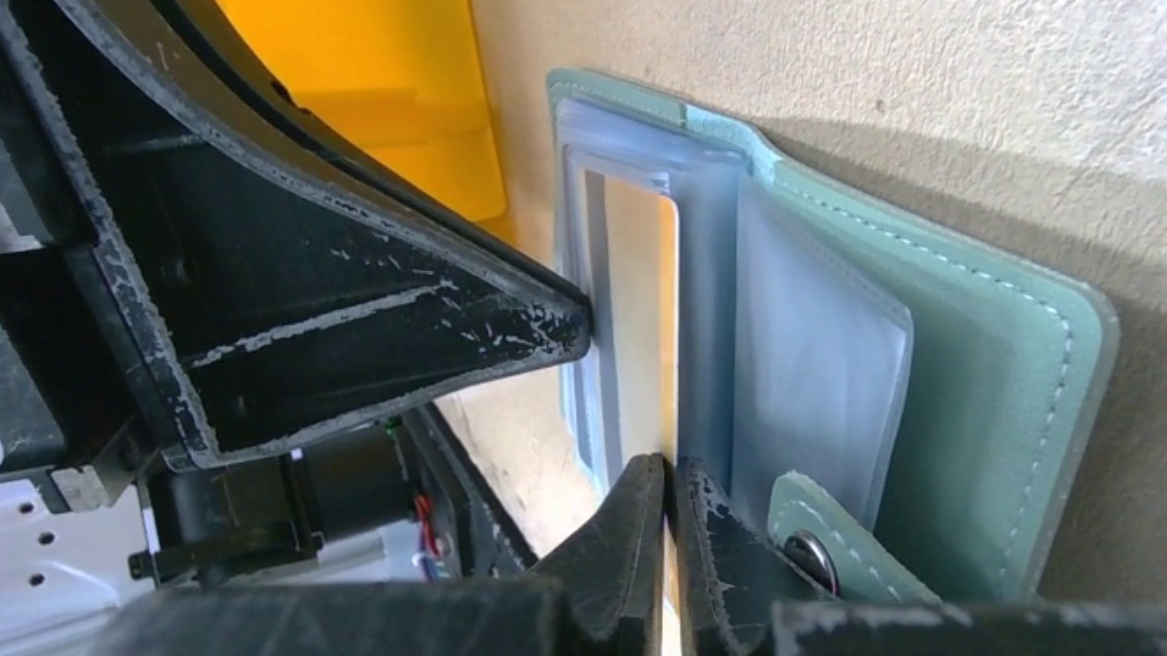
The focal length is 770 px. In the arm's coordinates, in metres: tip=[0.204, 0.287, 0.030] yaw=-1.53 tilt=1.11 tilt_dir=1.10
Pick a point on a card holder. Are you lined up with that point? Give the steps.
Card holder: pixel (1013, 324)
Where the gripper would land, going straight down: (762, 454)
Offset right in the picture: about 0.059 m
Offset up in the picture: about 0.048 m
Picture right, in the arm's axes = (cos(yaw), sin(yaw)) = (cos(-1.53), sin(-1.53)) = (0.041, -0.999)
Picture up, in the arm's axes = (-sin(yaw), cos(yaw)) = (0.999, 0.041)
Move = offset right * picture right + offset up * picture up = 0.059 * (0.041, -0.999) + 0.048 * (0.999, 0.041) = (0.050, -0.057) m
Target = tip + move = (0.204, 0.287) + (0.050, -0.057) = (0.254, 0.230) m
Distance to move = sqrt(0.050^2 + (-0.057)^2) = 0.076 m
Lined up (within 0.02 m)? 0.076 >= 0.02, so no
